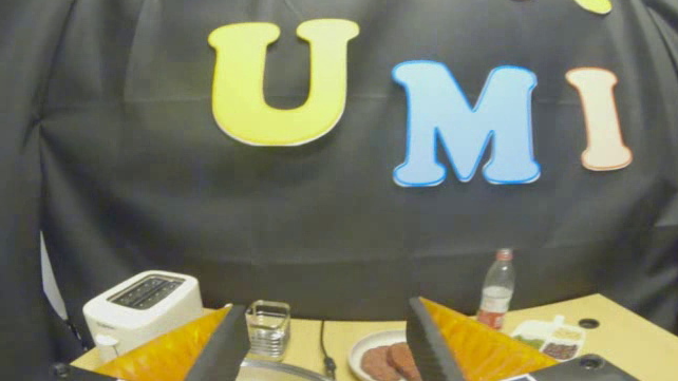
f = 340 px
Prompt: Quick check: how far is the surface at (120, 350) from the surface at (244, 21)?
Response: Looks like 832 mm.

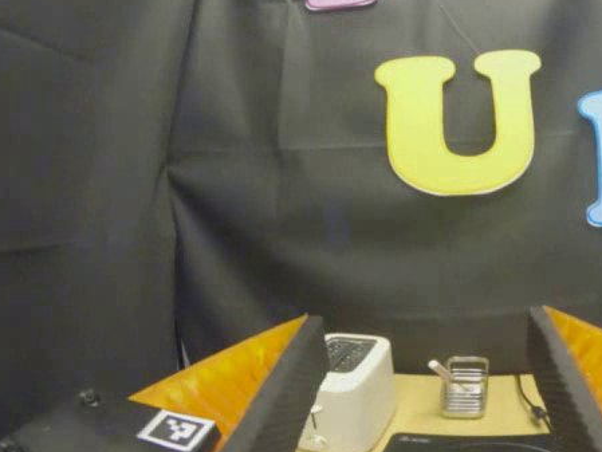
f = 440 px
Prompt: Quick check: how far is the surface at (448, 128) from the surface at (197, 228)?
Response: Looks like 636 mm.

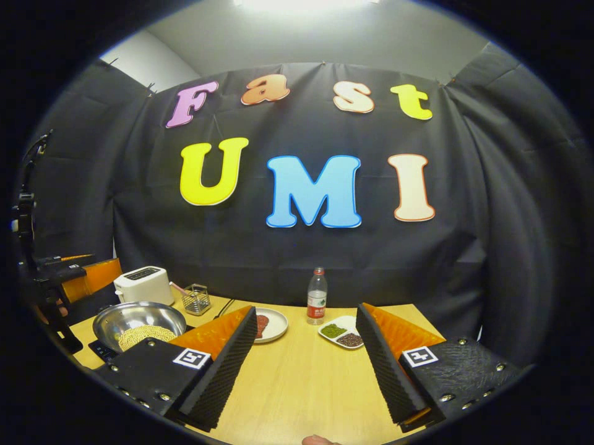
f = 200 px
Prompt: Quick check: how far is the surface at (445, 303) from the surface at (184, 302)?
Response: Looks like 1013 mm.

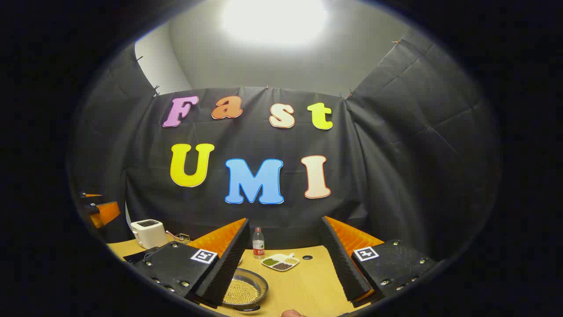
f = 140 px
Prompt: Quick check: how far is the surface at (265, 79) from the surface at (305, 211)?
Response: Looks like 2533 mm.

